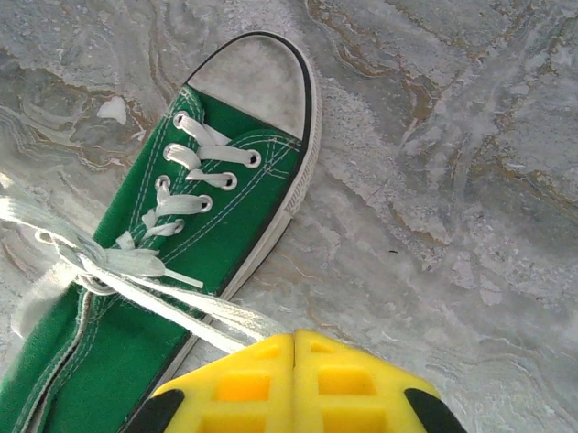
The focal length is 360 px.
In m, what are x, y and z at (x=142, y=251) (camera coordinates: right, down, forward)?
(-0.066, 0.016, 0.161)

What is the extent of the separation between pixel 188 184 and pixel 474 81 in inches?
7.30

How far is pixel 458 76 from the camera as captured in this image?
22.3cm

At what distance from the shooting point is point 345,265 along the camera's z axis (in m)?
0.204

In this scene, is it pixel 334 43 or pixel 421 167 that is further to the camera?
pixel 334 43

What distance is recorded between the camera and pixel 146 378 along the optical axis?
0.557 ft

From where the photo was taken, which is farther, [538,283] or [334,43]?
[334,43]

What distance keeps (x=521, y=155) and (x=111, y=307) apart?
23.8 cm

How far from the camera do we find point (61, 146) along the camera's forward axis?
0.234 metres

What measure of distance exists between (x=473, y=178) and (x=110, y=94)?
238mm

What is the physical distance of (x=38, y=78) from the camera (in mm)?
246

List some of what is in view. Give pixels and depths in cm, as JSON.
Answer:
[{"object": "white toe cap", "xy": [257, 77], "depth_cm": 18.7}]

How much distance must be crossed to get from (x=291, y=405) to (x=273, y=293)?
143 millimetres

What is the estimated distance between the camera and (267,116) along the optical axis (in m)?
0.184

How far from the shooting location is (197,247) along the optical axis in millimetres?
181

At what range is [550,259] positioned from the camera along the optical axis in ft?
0.642

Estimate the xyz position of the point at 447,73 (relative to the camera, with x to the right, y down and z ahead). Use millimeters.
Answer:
(100, -90, 224)

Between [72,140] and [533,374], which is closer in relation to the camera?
[533,374]
